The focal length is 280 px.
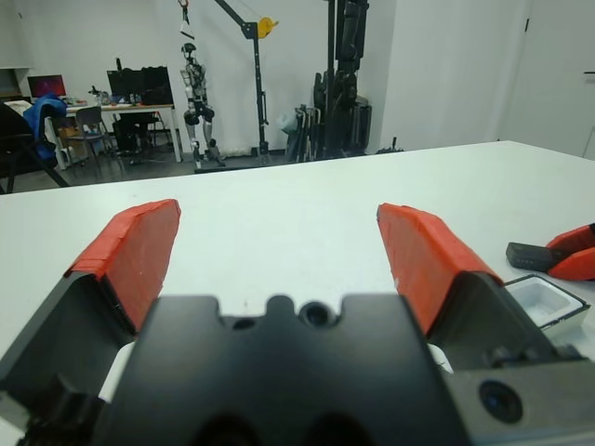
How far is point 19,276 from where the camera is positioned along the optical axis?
301 mm

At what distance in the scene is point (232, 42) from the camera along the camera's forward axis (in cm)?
274.3

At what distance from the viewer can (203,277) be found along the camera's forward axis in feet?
0.99

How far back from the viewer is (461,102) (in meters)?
2.68

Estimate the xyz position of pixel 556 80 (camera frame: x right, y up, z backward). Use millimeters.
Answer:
(2213, 1230, -2144)

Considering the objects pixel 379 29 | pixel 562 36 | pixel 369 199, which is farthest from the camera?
pixel 379 29

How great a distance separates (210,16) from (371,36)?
1557 mm

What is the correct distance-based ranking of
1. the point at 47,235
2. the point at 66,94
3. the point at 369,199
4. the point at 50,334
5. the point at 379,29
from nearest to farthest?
the point at 50,334
the point at 47,235
the point at 369,199
the point at 379,29
the point at 66,94

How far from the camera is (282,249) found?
0.35m

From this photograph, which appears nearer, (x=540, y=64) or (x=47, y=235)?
(x=47, y=235)

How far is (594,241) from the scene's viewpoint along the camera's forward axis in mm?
277

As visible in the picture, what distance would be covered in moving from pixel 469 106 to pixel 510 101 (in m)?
0.33

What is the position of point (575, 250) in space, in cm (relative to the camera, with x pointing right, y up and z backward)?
(31.8, -1.8, -29.1)

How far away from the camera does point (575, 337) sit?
0.23m

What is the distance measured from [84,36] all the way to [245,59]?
1902mm

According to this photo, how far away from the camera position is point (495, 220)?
41.9 cm

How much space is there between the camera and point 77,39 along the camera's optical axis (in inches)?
120.44

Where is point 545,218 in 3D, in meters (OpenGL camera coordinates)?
(0.409, 0.023, -0.424)

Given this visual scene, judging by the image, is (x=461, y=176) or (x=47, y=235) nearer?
(x=47, y=235)

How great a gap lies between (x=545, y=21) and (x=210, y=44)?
2890 millimetres

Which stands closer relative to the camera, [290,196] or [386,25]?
[290,196]

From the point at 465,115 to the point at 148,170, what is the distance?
329.8 centimetres

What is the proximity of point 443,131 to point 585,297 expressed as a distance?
121.25 inches
